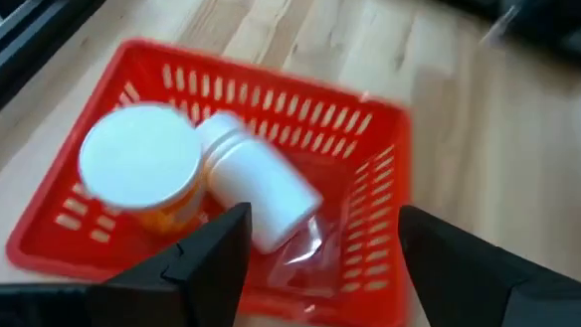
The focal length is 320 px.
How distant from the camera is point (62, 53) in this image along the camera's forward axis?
218 millimetres

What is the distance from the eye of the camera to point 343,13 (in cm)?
28.0

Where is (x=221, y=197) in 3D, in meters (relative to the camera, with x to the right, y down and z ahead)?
(-0.035, 0.017, 0.165)

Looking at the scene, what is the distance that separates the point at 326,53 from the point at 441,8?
141 millimetres

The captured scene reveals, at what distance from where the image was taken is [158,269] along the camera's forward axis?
0.06m

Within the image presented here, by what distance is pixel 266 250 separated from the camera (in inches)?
6.15

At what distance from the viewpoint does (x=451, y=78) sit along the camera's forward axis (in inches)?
10.52

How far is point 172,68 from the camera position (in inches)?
6.60

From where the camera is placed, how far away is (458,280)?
0.07 metres

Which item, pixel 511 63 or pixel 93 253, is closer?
pixel 93 253

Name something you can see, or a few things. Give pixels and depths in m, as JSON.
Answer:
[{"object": "white bottle", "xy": [261, 189], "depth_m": 0.155}]

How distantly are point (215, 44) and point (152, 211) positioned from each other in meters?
0.16

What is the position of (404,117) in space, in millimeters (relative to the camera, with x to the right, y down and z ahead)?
(60, -24, 168)

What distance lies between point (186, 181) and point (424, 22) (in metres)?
0.27

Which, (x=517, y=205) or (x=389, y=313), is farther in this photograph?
(x=517, y=205)

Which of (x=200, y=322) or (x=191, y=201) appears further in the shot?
(x=191, y=201)

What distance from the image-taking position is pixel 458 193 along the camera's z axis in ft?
0.72

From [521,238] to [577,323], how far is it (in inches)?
8.09
